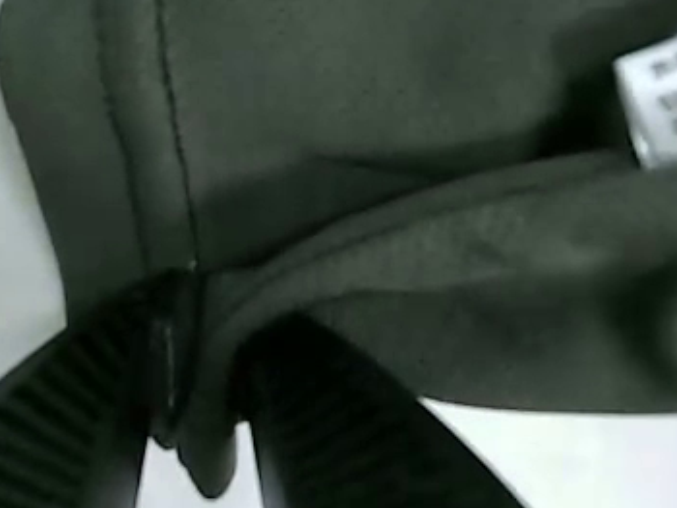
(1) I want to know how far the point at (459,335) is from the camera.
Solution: Looks like 5.0 inches.
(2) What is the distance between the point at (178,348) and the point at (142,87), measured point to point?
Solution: Roughly 1.5 inches.
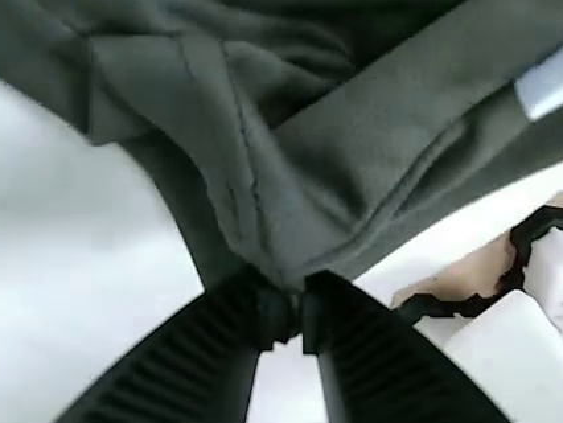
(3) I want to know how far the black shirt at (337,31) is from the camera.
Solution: Looks like 4.7 inches.
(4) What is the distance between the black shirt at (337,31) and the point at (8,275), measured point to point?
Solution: Roughly 4.0 inches.
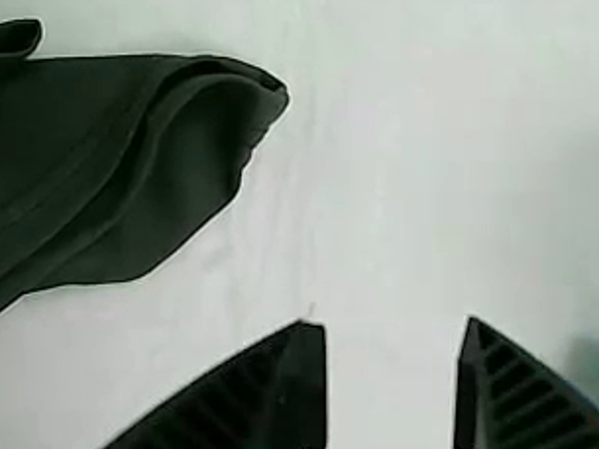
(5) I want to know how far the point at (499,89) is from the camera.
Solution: Looks like 10.9 inches.
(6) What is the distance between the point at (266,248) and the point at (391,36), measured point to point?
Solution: Roughly 3.1 inches.
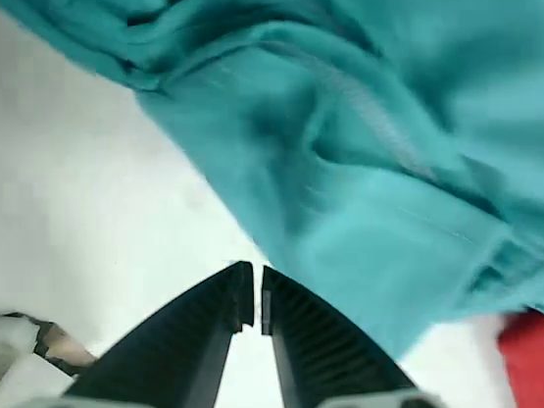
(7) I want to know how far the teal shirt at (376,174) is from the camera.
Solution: Looks like 5.8 inches.
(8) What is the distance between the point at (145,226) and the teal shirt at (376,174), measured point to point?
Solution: Roughly 4.0 inches.
